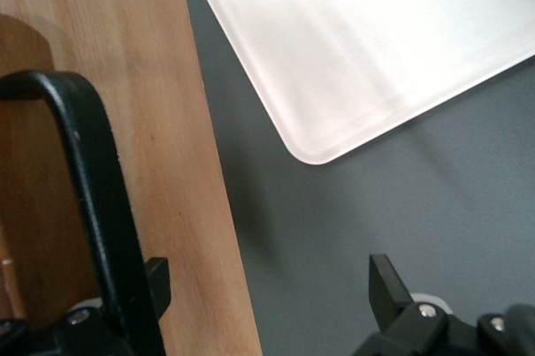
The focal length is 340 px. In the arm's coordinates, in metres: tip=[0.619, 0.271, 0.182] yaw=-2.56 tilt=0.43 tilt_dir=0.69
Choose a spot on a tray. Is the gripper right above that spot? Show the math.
Tray: pixel (358, 29)
Spot straight below the gripper: (362, 165)
Gap right in the image ≈ -0.006 m
Gap up in the image ≈ 0.129 m
Image right, in the arm's axes = (cos(yaw), sin(yaw)) = (cos(-2.56), sin(-2.56)) = (-0.836, -0.549)
Image up, in the arm's axes = (-sin(yaw), cos(yaw)) = (0.549, -0.836)
Move = gap right × image right + gap up × image up = -0.006 × (-0.836, -0.549) + 0.129 × (0.549, -0.836) = (0.076, -0.105) m
Goal = tip + move = (0.619, 0.271) + (0.076, -0.105) = (0.695, 0.166) m
Length of the move = √(0.076² + (-0.105)²) = 0.130 m
Lined up (within 0.02 m)? 0.130 ≥ 0.02, so no
